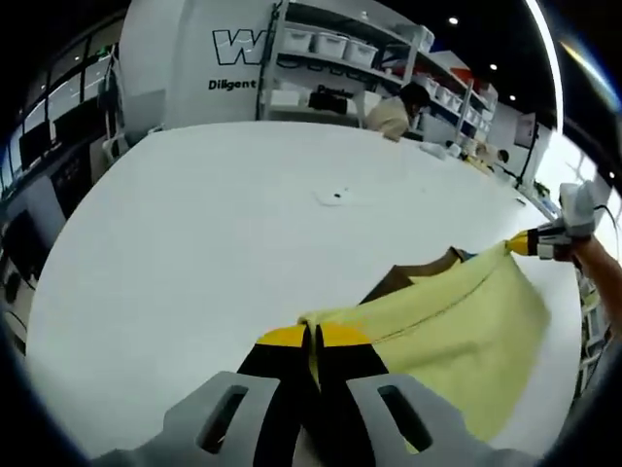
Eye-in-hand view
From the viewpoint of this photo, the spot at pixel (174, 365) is 95 mm away.
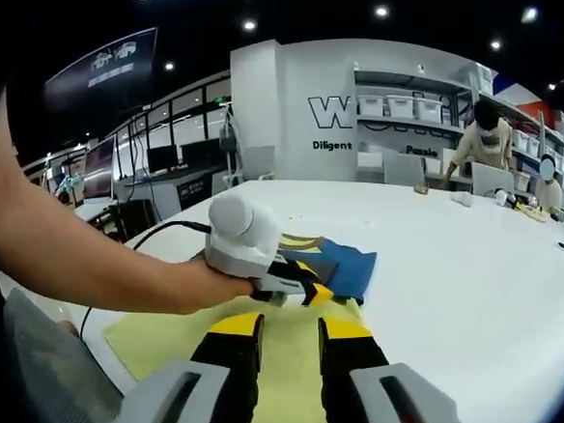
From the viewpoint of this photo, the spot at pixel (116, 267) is 128 mm away.
